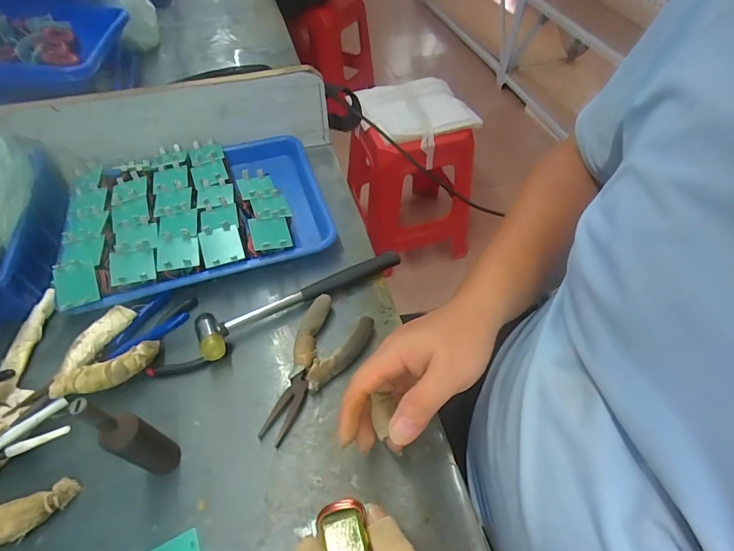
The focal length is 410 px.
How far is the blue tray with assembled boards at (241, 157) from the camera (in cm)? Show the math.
Opposite edges: (69, 309), (335, 241)
True size across the view: about 36.9 cm
Size in pixels = sqrt((335 - 69)^2 + (309 - 241)^2) = 275 px
Depth = focal length * true size / size in pixels = 410 * 36.9 / 275 = 55.0 cm
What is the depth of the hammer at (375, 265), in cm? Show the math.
Opposite edges: (201, 354), (395, 252)
True size across the view: about 25.2 cm
Size in pixels = sqrt((395 - 201)^2 + (354 - 252)^2) = 219 px
Depth = focal length * true size / size in pixels = 410 * 25.2 / 219 = 47.2 cm
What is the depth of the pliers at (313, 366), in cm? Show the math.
Opposite edges: (331, 300), (258, 439)
True size across the view: about 16.3 cm
Size in pixels = sqrt((331 - 258)^2 + (439 - 300)^2) = 157 px
Depth = focal length * true size / size in pixels = 410 * 16.3 / 157 = 42.6 cm
